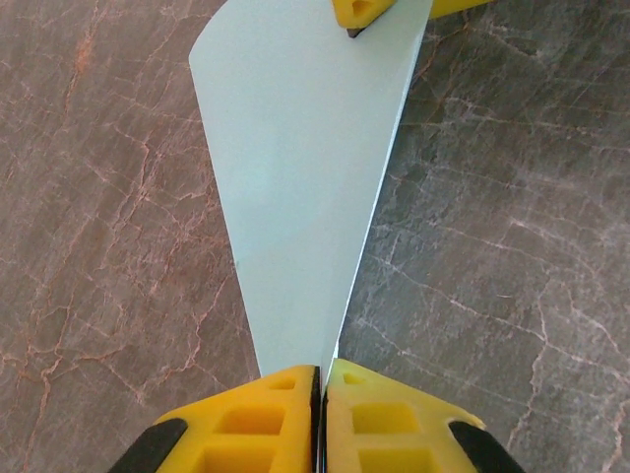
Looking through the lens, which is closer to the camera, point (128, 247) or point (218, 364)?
point (218, 364)

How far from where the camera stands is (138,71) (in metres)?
0.173

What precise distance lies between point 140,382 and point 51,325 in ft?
0.186

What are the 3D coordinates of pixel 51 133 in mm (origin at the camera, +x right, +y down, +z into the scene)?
(-128, -51, 190)

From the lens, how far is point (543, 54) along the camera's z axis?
4.23 inches

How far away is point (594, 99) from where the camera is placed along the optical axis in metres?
0.101

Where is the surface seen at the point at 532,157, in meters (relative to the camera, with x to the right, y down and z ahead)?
(0.060, -0.022, 0.104)

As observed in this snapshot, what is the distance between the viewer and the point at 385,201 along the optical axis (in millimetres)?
118

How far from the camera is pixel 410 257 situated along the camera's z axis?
11.2 centimetres

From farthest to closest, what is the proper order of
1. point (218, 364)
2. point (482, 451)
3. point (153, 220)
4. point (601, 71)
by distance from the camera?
1. point (153, 220)
2. point (218, 364)
3. point (601, 71)
4. point (482, 451)

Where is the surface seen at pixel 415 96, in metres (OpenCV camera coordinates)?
(0.033, -0.044, 0.120)

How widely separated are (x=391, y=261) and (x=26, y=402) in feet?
0.545

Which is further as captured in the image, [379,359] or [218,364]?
[218,364]

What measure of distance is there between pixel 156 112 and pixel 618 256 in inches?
6.58

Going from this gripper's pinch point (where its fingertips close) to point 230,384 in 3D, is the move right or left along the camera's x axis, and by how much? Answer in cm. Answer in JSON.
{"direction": "left", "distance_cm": 2.7}

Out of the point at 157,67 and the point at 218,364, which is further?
the point at 157,67

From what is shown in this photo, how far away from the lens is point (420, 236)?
0.368 ft

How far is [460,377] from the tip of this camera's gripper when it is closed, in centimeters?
3.9

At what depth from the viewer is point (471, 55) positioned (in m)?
0.115

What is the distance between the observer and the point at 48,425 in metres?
0.157

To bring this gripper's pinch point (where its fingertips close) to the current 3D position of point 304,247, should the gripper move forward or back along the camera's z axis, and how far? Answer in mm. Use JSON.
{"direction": "forward", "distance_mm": 31}

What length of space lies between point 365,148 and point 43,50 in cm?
19.4

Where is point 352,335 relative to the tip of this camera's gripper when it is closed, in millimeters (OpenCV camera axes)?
(11, -6, 21)

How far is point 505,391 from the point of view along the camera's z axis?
9.7 centimetres

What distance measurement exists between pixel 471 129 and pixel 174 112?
115mm

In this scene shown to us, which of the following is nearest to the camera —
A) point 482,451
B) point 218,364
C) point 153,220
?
point 482,451

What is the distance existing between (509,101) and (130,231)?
14.3 cm
